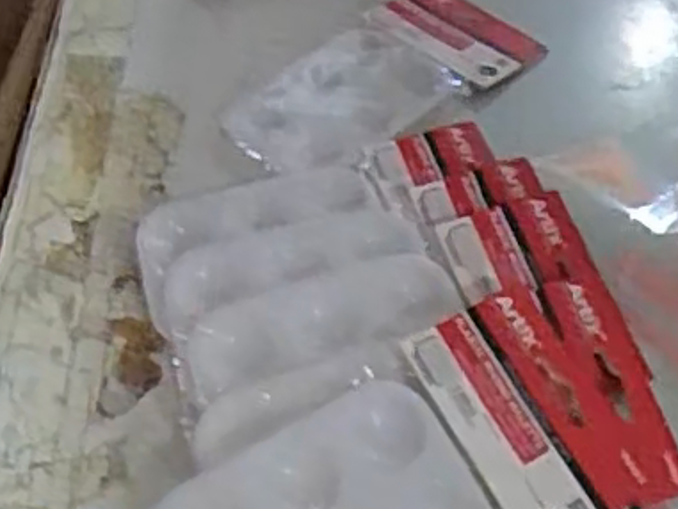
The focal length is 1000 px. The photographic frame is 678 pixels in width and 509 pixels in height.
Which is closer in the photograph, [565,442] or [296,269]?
[565,442]

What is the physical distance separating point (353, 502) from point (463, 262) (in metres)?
0.128

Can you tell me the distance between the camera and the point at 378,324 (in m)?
0.449

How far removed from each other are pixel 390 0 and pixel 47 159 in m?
0.238

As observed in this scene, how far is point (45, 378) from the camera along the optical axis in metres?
0.464

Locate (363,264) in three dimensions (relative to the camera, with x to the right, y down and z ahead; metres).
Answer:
(0.012, 0.004, 0.471)

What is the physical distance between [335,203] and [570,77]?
0.597 feet

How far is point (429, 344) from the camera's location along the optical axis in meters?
0.424

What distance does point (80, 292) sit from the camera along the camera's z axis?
0.500m

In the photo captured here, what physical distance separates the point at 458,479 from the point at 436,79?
0.848 feet

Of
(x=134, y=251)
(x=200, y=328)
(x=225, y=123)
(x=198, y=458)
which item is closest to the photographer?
(x=198, y=458)

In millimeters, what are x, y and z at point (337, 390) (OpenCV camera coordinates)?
(-1, 55, 416)

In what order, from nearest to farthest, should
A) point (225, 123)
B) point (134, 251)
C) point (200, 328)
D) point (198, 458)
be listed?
point (198, 458) < point (200, 328) < point (134, 251) < point (225, 123)

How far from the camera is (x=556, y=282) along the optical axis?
448mm

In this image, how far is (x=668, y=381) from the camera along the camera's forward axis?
0.451 m

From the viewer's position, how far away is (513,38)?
24.18 inches

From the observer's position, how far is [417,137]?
0.536 meters

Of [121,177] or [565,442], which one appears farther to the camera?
[121,177]

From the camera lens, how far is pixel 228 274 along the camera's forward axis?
47.0 cm

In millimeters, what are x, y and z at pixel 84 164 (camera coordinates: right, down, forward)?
(-143, -51, 559)

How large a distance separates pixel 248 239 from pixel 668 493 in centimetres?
21.6
